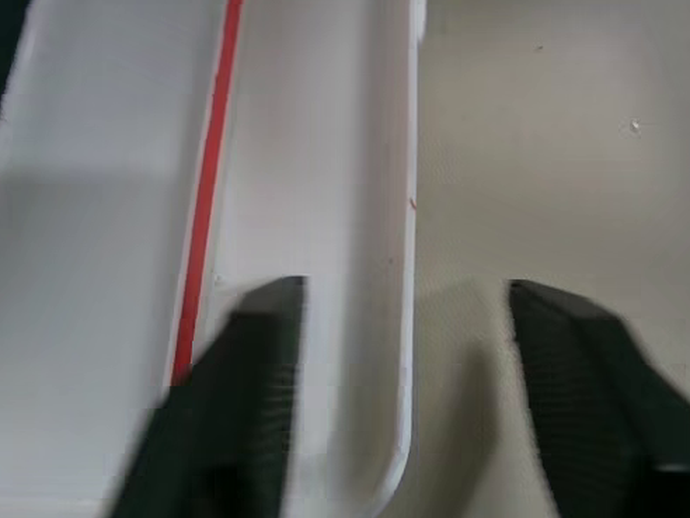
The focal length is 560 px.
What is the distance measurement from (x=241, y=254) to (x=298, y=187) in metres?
0.019

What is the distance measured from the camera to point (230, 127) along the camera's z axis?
0.123 metres

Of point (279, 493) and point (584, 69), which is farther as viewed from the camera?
point (584, 69)

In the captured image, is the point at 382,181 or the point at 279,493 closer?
the point at 279,493

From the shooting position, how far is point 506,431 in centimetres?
10.3

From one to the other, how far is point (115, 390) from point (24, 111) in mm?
67

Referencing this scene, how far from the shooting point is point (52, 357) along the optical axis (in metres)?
0.107

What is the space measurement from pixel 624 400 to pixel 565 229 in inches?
2.40

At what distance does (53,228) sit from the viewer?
116mm

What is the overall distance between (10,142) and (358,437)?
98mm

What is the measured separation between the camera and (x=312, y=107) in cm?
12.5

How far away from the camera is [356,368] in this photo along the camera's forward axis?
10.5 cm

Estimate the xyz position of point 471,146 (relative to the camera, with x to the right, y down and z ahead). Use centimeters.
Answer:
(2.9, -2.6, 12.6)

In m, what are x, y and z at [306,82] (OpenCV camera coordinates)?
(-0.009, -0.041, 0.127)

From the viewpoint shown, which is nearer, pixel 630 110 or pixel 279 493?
pixel 279 493

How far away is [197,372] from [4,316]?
0.060 m

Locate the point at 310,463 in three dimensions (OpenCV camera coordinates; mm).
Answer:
(-6, 38, 102)

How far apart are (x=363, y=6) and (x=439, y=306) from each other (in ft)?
0.247

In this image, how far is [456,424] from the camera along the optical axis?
104 mm

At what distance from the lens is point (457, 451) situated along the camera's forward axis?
102 millimetres

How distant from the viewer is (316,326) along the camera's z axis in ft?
0.356
